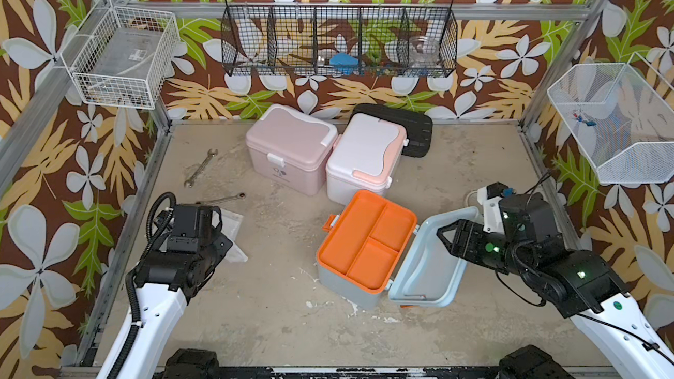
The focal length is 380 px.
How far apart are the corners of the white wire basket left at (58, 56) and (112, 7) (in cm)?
21.4
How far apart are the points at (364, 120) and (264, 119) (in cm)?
27.4
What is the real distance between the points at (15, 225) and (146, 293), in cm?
34.1
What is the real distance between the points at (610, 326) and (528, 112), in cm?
92.6
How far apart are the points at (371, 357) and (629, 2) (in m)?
0.97
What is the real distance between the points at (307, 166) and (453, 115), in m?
0.58
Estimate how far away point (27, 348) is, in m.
0.69
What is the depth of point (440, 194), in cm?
105.9
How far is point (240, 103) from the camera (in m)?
1.22
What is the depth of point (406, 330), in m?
0.84
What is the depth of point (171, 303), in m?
0.51
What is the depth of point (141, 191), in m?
1.13
